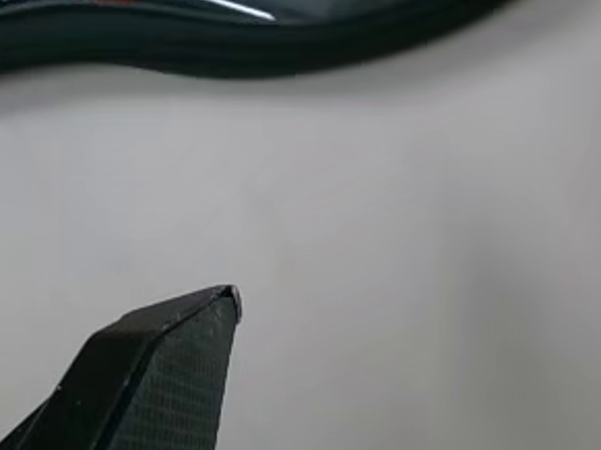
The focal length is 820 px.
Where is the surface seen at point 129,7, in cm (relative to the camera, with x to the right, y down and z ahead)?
(-4.1, -5.2, 20.4)

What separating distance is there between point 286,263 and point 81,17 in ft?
0.258

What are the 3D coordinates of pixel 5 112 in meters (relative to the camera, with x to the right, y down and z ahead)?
(-0.073, -0.028, 0.216)

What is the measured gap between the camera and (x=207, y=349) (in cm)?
9.3

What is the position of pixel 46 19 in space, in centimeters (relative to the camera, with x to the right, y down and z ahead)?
(-6.0, -4.9, 20.7)

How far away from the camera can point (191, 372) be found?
0.087 m

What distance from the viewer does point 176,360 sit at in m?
0.083

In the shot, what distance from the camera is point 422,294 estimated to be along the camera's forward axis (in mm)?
182

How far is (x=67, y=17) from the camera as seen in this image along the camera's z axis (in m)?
0.206

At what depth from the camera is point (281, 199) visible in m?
0.198

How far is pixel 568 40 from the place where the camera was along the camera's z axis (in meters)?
0.212

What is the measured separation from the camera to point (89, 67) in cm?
21.9

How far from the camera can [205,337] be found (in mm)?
93
